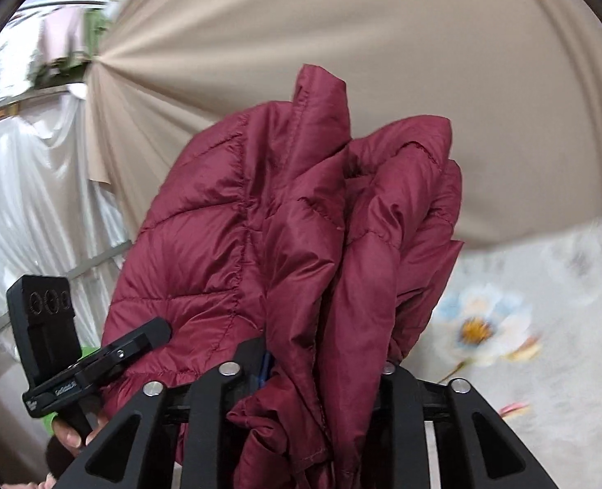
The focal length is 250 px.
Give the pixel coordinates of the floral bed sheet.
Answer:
[528, 351]

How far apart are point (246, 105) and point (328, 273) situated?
0.419m

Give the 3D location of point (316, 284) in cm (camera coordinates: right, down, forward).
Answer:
(0.5, 1.3, 8.2)

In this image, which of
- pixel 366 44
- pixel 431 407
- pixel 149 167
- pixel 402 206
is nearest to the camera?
pixel 431 407

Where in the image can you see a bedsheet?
[549, 351]

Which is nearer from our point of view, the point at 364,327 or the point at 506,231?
the point at 364,327

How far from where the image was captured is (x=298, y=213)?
0.310 ft

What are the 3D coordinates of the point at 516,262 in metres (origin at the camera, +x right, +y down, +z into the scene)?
(0.349, 0.024, 0.299)

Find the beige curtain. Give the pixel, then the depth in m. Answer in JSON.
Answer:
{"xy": [344, 44], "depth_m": 0.293}

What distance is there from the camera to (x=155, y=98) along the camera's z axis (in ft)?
1.512

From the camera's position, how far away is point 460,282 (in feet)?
1.129

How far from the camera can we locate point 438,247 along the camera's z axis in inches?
4.09

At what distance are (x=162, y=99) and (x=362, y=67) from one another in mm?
446

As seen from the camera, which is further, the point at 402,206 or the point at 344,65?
the point at 344,65

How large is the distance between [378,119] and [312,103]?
0.283m

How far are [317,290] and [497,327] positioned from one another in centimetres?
31.5

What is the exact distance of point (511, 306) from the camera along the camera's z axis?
0.827ft

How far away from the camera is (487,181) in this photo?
1.105 feet

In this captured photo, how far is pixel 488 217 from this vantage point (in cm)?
37.1

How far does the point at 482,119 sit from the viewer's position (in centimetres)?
28.4
